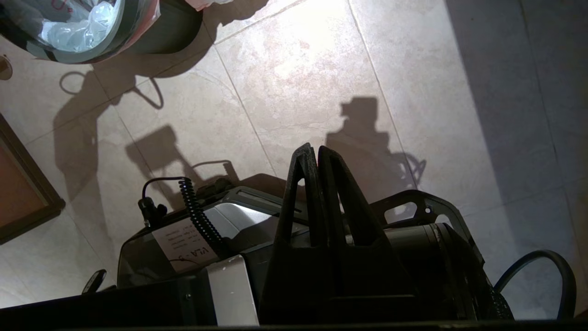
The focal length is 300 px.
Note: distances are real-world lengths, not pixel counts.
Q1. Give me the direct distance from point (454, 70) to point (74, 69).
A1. The distance is about 35.1 in.

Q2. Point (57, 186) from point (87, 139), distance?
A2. roughly 7.3 in

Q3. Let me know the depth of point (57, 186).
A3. The camera is 32.6 in from point (57, 186).

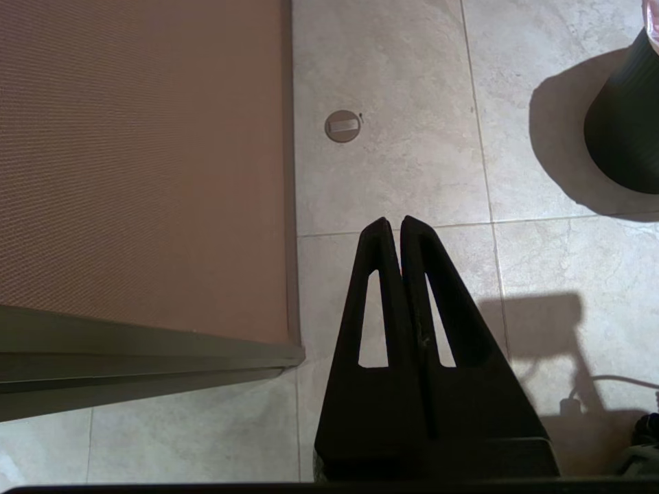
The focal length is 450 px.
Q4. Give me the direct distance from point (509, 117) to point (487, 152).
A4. The distance is about 2.9 in.

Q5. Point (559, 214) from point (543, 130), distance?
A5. roughly 5.7 in

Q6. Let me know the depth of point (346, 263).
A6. The camera is 26.8 in from point (346, 263).

